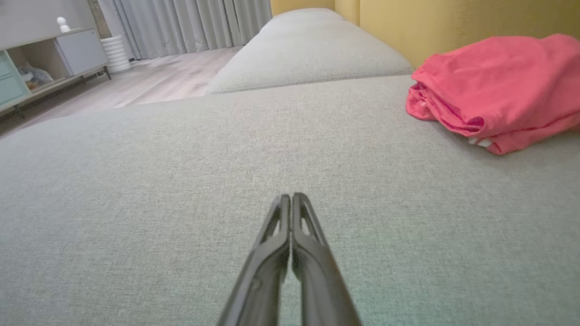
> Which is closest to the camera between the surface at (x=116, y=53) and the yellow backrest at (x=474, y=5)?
the yellow backrest at (x=474, y=5)
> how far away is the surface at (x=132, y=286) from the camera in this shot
7.0 inches
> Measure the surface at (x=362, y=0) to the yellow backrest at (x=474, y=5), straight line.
40.2 inches
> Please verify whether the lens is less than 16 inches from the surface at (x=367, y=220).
yes
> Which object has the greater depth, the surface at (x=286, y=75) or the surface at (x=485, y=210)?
the surface at (x=286, y=75)
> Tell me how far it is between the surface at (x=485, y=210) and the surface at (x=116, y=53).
141.3 inches
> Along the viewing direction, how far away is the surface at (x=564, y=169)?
8.3 inches
